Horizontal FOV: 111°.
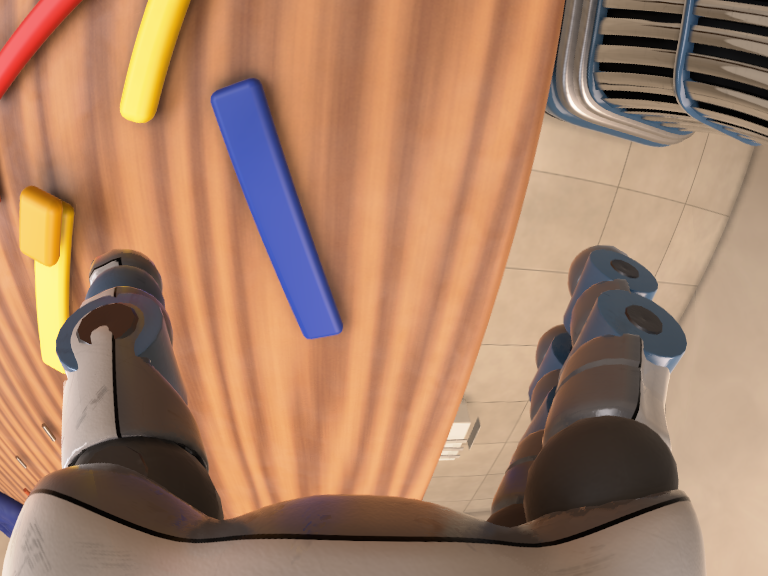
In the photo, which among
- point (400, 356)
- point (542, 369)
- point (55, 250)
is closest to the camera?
point (542, 369)

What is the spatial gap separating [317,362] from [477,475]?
1923 millimetres

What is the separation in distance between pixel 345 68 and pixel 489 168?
0.371 ft

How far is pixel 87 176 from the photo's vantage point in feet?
0.767

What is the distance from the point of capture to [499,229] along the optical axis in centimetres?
27.5

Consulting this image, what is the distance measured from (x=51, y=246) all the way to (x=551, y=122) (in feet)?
3.512

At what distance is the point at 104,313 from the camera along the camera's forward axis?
72 mm

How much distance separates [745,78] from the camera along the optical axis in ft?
1.029

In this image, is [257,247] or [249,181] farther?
[257,247]

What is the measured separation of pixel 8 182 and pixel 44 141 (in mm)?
67

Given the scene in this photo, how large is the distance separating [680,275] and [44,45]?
1742 mm

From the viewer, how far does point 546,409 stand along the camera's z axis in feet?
0.293

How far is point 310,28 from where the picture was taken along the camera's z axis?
19.5cm

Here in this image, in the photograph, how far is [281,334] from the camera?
0.324 metres

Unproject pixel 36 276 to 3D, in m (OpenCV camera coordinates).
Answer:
(-0.314, -0.010, 0.262)

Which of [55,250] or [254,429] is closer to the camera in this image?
[55,250]

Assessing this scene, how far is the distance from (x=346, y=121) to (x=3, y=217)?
33.0 centimetres

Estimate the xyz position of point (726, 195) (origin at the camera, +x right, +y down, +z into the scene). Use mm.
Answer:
(1241, -335, 1033)

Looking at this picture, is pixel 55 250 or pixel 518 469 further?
pixel 55 250

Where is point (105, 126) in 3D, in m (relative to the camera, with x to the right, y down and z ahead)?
(-0.196, -0.114, 0.215)

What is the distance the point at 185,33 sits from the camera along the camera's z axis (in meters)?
0.188

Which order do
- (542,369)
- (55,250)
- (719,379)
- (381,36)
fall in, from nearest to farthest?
(542,369) → (381,36) → (55,250) → (719,379)

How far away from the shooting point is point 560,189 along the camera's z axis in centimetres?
103.8
